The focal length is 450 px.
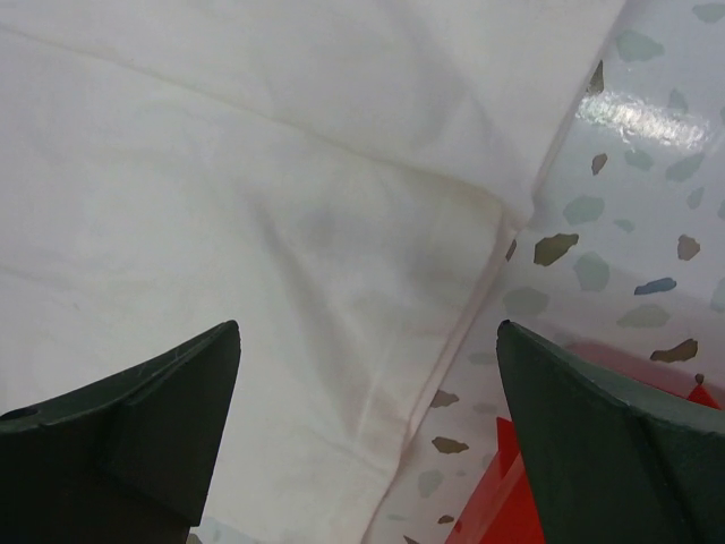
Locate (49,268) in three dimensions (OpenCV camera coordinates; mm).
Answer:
(-190, -6, 259)

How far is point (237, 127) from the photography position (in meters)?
0.21

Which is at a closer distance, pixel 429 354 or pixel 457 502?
pixel 429 354

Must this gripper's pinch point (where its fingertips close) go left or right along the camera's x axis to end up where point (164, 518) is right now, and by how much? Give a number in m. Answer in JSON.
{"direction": "left", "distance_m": 0.043}

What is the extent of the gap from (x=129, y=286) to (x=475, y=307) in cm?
19.1

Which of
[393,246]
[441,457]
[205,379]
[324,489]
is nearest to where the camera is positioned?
[205,379]

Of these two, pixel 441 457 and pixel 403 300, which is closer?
pixel 403 300

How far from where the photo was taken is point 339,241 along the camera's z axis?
21.5 cm

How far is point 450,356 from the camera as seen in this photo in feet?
0.73

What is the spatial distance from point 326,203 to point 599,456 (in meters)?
0.16

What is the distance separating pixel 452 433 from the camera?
23.8cm

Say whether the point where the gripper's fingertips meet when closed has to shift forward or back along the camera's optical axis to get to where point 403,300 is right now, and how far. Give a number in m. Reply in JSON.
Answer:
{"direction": "forward", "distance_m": 0.069}

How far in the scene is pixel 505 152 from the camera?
18.5cm

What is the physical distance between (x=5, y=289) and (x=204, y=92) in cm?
18.9

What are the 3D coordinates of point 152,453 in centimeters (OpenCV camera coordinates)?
(-4.5, 3.6, 9.0)

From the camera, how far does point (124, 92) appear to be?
0.696ft

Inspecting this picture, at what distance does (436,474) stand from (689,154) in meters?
0.20

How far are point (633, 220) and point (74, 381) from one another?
0.33 meters

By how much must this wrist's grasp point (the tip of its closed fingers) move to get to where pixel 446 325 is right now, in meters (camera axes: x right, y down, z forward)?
(0.038, 0.005, 0.068)

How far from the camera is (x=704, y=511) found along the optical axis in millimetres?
60

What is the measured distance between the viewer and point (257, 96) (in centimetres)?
19.9

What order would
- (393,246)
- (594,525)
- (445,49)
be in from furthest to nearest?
(393,246), (445,49), (594,525)

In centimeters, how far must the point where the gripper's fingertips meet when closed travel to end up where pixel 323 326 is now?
8.7

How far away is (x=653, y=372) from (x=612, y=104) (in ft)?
0.40

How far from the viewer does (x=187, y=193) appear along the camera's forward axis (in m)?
0.22

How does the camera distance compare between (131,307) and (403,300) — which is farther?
(131,307)

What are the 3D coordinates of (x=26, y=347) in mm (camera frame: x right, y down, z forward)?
(-225, 44, 286)
